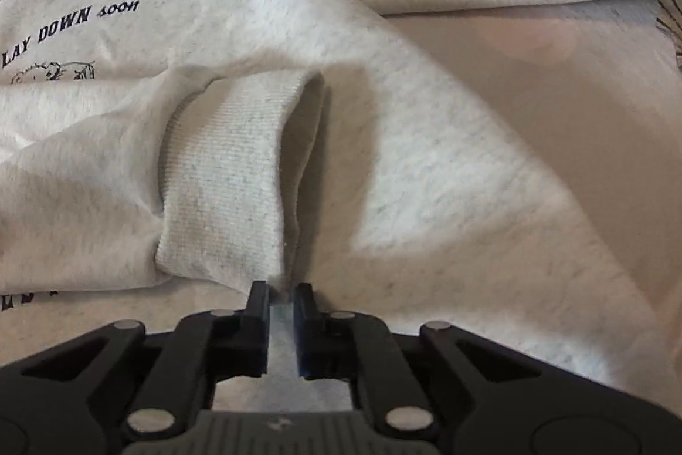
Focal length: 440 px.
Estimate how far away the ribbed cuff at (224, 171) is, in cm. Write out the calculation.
True size ≈ 5.1 cm
Opposite edges: (161, 159), (299, 186)
Size in the image = √((299 − 161)² + (186 − 159)²) = 141 px
Distance = focal length × true size ÷ size in the image = 440 × 5.1 ÷ 141 = 15.9 cm
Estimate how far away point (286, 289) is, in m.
0.146
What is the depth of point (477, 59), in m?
0.203
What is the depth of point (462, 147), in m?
0.141
